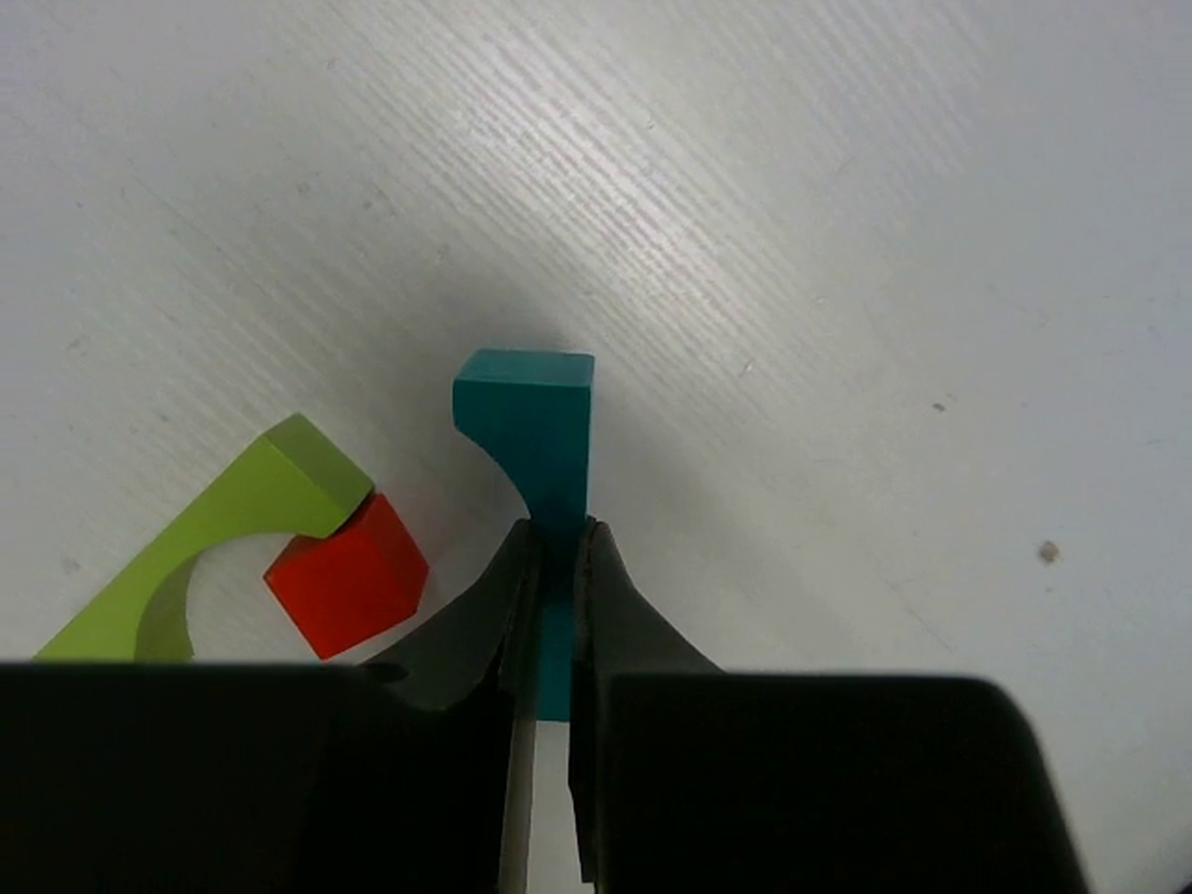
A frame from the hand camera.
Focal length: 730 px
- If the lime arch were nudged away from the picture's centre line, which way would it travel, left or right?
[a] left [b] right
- [a]
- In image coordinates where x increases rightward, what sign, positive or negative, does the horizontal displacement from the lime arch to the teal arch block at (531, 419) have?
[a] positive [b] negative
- [a]
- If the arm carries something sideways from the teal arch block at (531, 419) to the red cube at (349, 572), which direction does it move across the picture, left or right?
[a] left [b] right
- [a]
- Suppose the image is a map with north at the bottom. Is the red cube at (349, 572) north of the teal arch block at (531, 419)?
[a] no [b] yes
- [b]
